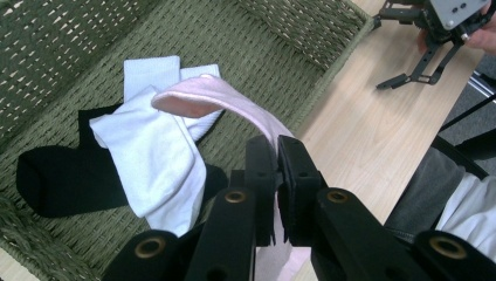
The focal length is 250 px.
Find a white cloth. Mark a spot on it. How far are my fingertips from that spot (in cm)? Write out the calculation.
Where the fingertips would meet: at (269, 157), depth ≈ 11.4 cm
White cloth: at (145, 135), depth ≈ 28.3 cm
Ahead = object depth - fingertip depth = 28.3 - 11.4 = 16.9 cm
Right of the fingertips ≈ -12.4 cm
Down from the fingertips ≈ -1.3 cm
Distance = √(ahead² + right² + down²) = √(16.9² + (-12.4)² + (-1.3)²) = 21.0 cm
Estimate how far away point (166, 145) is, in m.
0.285
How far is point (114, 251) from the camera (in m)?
0.284
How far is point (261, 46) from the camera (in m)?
0.356
